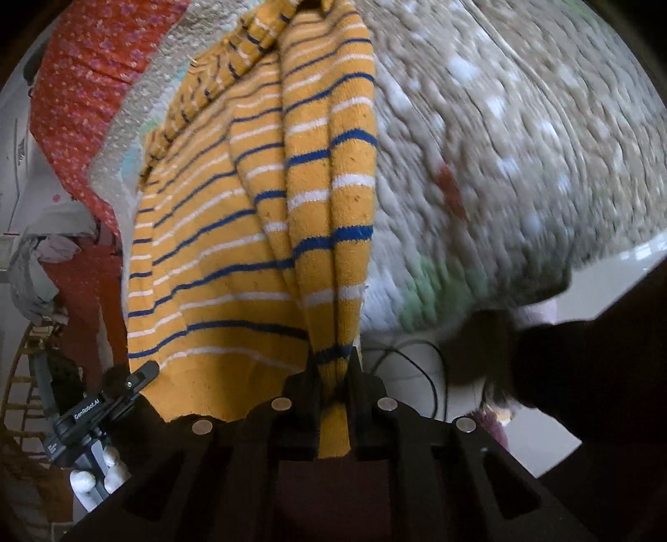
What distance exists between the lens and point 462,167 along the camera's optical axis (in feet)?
0.373

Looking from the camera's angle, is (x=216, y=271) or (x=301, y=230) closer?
(x=301, y=230)

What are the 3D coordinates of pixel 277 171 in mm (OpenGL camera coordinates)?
(-28, 61, -126)

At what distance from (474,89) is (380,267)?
130mm

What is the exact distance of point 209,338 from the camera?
0.537 ft

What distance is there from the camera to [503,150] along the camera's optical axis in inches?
3.71

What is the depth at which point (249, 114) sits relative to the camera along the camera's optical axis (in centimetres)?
13.7

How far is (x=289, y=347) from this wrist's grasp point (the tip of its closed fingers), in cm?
2.4

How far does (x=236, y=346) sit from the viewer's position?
153 mm

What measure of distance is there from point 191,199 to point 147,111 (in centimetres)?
47.3

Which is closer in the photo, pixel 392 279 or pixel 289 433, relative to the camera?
pixel 289 433

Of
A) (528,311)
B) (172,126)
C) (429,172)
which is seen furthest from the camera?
(528,311)

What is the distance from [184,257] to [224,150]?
8.5cm

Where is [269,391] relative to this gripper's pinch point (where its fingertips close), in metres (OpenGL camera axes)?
(-0.037, -0.026, -0.012)

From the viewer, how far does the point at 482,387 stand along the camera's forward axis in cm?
32.2

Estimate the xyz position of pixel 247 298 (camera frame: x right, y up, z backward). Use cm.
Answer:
(-4.8, -0.7, -14.7)

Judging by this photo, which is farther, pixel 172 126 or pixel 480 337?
pixel 480 337

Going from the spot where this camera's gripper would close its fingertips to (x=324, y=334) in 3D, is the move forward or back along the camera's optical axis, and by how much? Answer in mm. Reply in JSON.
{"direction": "back", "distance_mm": 29}

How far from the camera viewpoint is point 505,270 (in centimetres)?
13.4

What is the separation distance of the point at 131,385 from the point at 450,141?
319mm

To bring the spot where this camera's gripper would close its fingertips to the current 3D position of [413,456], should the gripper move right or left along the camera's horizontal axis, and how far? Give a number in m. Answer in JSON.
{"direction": "right", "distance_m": 0.019}

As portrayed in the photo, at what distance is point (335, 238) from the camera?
0.098 metres

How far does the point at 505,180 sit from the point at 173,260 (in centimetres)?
23.4

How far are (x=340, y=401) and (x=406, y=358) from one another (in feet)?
1.156

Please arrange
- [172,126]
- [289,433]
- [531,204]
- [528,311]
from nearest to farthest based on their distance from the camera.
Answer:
[289,433], [531,204], [172,126], [528,311]

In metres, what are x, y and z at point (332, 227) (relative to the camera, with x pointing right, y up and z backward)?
(0.001, 0.023, -0.099)

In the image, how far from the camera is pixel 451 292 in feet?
0.523
